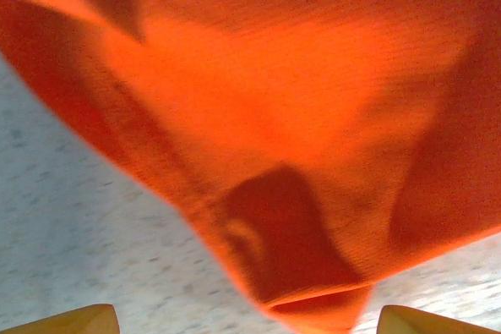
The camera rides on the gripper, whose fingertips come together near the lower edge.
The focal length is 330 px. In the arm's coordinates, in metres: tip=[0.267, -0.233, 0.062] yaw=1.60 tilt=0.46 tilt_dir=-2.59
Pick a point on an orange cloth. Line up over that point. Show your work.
Orange cloth: pixel (328, 182)
Where the gripper would land: (265, 289)
Gap right in the picture ≈ 0.022 m
Gap up in the picture ≈ 0.039 m
Picture right, in the arm's axes = (cos(yaw), sin(yaw)) = (cos(1.60), sin(1.60)) = (-0.029, 1.000)
Picture up, in the arm's axes = (-sin(yaw), cos(yaw)) = (-1.000, -0.029)
Move = gap right * picture right + gap up * picture up = 0.022 * (-0.029, 1.000) + 0.039 * (-1.000, -0.029) = (-0.040, 0.021) m
Target = tip + move = (0.267, -0.233) + (-0.040, 0.021) = (0.227, -0.212) m
Distance to move = sqrt((-0.040)^2 + 0.021^2) = 0.045 m
Lined up already (within 0.02 m)? 0.045 >= 0.02, so no
